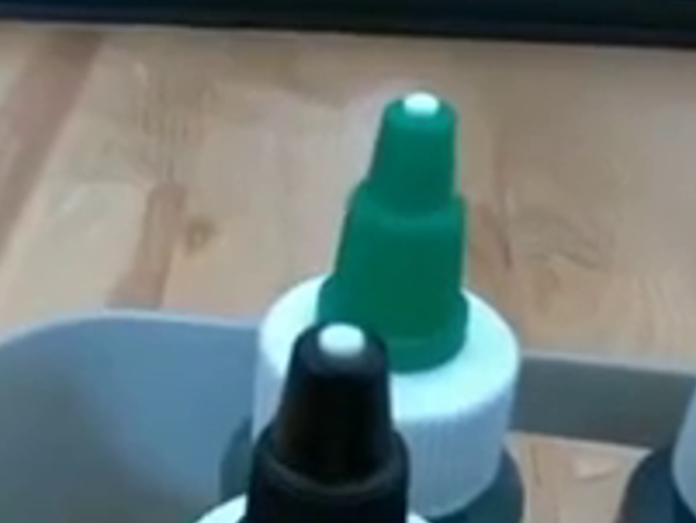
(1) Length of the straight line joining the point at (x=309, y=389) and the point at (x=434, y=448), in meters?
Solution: 0.043
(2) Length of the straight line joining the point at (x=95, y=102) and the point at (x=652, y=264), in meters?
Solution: 0.190
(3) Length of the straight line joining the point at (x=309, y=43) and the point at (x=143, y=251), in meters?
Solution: 0.154
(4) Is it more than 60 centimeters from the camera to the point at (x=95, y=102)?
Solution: No.
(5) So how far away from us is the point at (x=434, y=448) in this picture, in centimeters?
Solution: 11.9
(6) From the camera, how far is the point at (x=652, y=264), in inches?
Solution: 12.8
